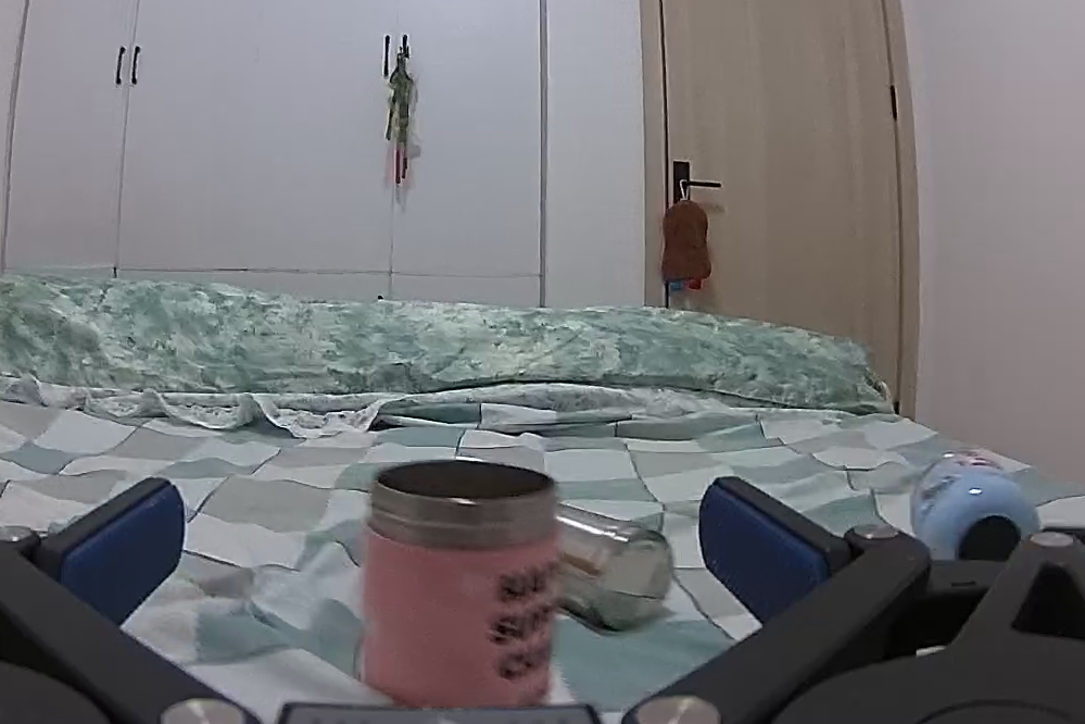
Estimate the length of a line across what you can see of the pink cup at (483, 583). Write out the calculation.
True size ≈ 7.7 cm
Opposite edges: (362, 580), (557, 585)
Size in pixels = √((557 − 362)² + (585 − 580)²) = 195 px
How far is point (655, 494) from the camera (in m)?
0.75
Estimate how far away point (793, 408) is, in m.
1.10
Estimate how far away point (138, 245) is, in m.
2.37
